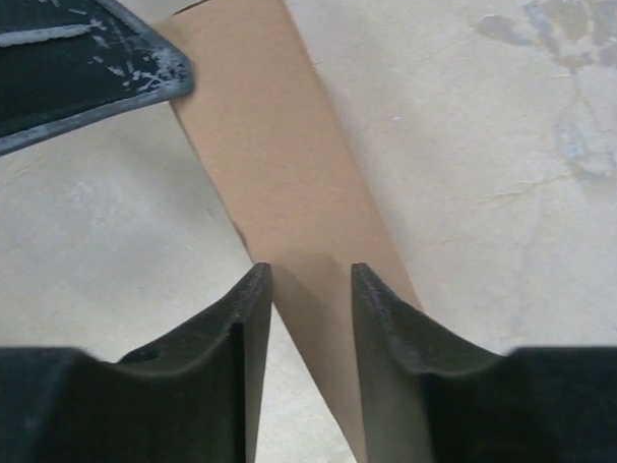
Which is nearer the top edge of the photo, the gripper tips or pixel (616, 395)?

The gripper tips.

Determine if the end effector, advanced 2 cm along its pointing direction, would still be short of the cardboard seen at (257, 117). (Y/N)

Y.

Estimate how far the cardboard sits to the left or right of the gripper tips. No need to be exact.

Left 2 cm.

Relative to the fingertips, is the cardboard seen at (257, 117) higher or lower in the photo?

Higher.

